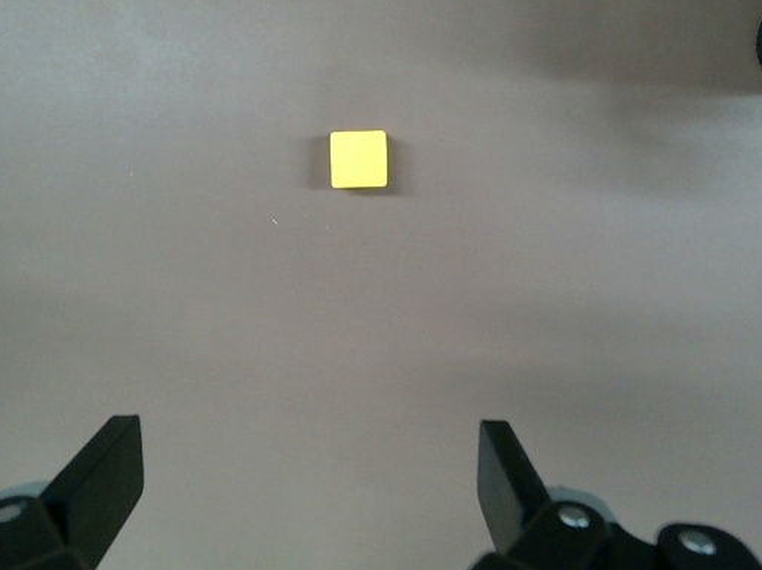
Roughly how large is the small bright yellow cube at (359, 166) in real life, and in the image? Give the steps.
Actual size: about 4.8 cm
Edges: (359, 132), (359, 187)
Size in pixels = 187 - 132 = 55 px
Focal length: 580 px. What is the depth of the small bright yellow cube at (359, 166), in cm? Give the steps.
Depth = focal length * actual size / size in pixels = 580 * 4.8 / 55 = 50.6 cm
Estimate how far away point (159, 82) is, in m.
0.56
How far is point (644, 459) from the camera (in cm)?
59.1
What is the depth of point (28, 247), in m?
0.58
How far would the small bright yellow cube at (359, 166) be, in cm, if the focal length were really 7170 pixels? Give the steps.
Depth = focal length * actual size / size in pixels = 7170 * 4.8 / 55 = 625.7 cm
